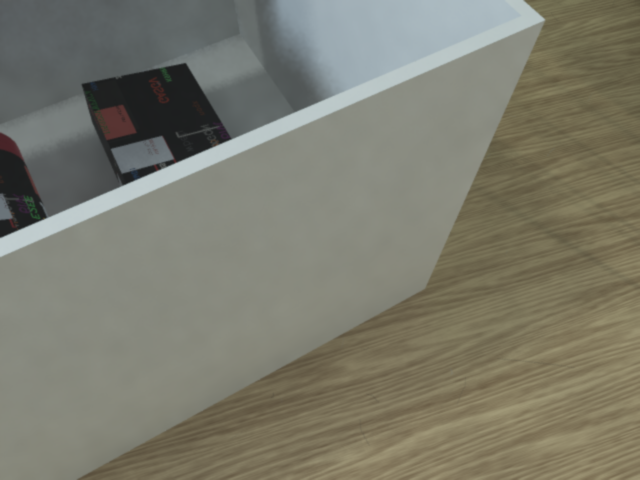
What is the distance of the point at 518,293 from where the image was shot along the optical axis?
1.153 feet

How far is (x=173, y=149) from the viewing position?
0.352 metres

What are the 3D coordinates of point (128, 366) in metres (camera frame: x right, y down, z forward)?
(-0.079, 0.052, 0.209)

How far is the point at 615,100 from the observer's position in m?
0.433

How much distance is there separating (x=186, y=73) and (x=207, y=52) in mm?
76

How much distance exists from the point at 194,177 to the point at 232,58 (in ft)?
1.171

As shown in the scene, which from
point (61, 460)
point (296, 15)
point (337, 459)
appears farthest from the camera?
point (296, 15)

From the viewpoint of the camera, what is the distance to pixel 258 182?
0.152 m

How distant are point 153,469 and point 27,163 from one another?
0.853 feet

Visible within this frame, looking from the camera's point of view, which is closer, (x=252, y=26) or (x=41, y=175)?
(x=41, y=175)

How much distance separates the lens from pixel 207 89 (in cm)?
44.0

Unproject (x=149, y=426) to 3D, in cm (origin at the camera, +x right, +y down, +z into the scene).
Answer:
(-9.7, 10.6, 28.8)

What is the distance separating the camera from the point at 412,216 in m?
0.235

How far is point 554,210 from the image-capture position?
0.383 m

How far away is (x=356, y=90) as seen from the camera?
146mm

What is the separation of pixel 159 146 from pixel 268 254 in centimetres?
19.7

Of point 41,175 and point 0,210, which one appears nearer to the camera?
point 0,210

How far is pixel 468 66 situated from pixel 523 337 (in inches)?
9.13

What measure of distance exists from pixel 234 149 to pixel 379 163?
0.061m

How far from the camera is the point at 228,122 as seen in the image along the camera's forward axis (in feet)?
1.385

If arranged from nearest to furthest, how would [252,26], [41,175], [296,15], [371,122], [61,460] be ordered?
[371,122] < [61,460] < [296,15] < [41,175] < [252,26]

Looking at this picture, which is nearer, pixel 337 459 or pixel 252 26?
pixel 337 459

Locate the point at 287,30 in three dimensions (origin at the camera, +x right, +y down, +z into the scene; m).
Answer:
(-0.023, -0.147, 0.356)
